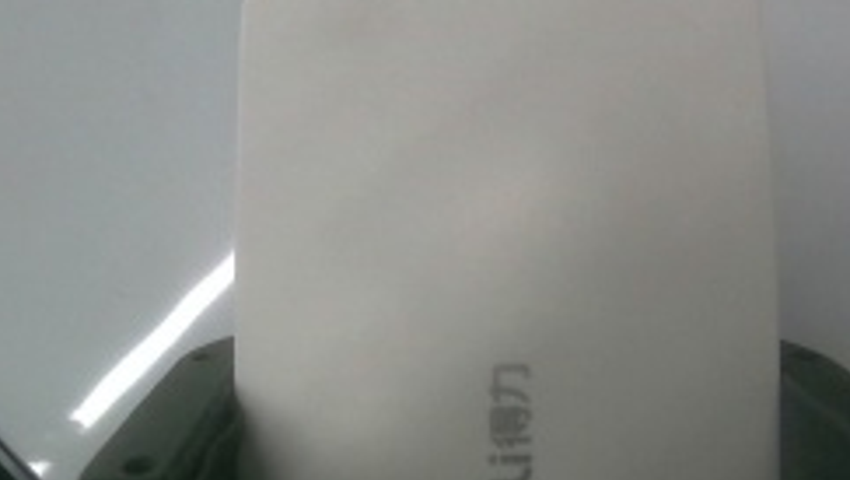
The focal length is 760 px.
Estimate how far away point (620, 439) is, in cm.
8.5
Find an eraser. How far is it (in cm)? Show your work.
Pixel: (505, 355)
Endpoints: (236, 339), (778, 339)
Apparent size = 778 − 236 = 542 px
Physical size ≈ 6.2 cm
Depth = focal length × physical size / apparent size = 760 × 6.2 / 542 = 8.7 cm
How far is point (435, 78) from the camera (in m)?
0.086
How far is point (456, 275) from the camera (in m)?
0.085
